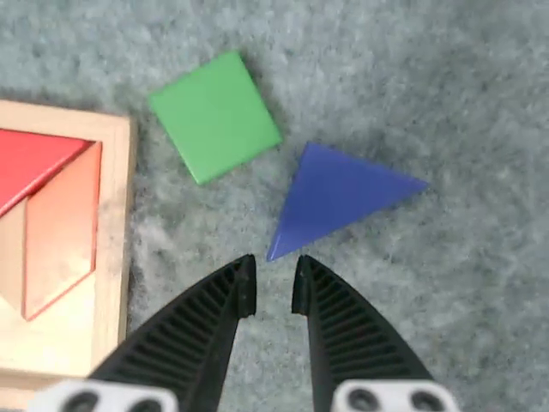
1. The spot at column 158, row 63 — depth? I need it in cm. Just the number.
14.6
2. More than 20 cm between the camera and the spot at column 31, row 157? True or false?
False.
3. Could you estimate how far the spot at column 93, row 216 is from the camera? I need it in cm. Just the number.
14.5
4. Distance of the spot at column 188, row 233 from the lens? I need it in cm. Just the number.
15.7
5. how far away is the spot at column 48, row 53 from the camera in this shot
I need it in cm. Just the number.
14.5
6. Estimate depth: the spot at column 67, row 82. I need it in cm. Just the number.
14.6
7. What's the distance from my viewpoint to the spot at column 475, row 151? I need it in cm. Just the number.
15.3
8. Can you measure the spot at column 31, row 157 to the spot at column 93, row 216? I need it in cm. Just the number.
3.0
